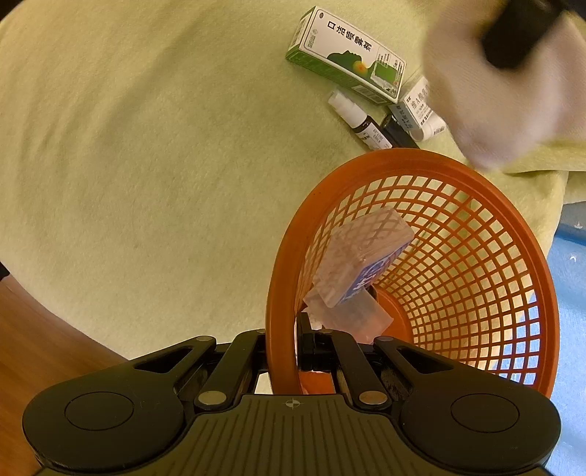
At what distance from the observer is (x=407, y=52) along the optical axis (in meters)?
0.262

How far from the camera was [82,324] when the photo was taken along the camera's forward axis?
200 millimetres

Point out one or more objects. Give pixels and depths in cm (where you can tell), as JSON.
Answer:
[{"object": "white cap", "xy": [357, 119]}, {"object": "blue label", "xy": [375, 272]}, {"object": "pale green cloth-covered desk", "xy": [147, 165], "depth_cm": 18.9}, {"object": "green-and-white carton", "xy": [348, 55]}]

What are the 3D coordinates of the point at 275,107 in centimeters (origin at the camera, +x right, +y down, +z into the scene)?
(-1.5, -13.1, 22.5)

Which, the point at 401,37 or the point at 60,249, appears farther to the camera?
the point at 401,37

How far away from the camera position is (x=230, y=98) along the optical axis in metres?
0.209

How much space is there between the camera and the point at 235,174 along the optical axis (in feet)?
0.715

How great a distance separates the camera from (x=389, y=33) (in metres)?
0.249

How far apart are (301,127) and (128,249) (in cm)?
18.6

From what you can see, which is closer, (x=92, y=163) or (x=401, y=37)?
(x=92, y=163)

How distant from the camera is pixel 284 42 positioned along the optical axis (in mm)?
215

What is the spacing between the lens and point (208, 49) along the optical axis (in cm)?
19.3

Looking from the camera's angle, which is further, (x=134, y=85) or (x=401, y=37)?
(x=401, y=37)

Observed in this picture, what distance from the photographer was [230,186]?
21.7 centimetres

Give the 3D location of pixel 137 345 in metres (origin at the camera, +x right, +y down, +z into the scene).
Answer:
(-0.149, 0.091, 0.227)

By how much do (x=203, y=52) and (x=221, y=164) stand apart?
0.373ft

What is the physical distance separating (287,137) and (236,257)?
0.116 metres

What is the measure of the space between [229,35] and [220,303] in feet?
0.837
